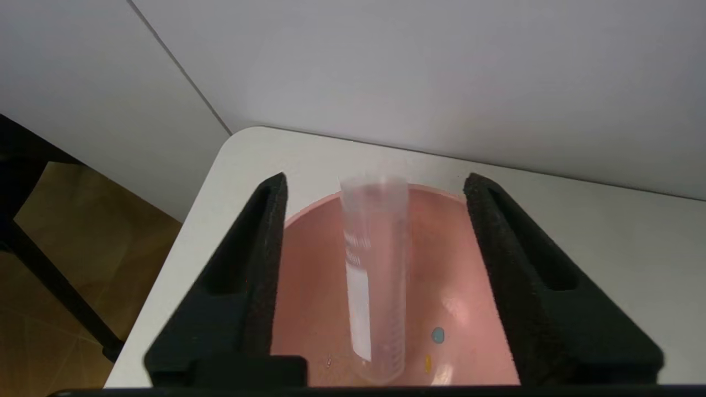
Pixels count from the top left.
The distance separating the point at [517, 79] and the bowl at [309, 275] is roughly 15.2 cm.
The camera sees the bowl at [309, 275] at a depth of 19.9 cm.
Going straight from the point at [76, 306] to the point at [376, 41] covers 95.5 cm.
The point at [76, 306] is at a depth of 80.9 cm.
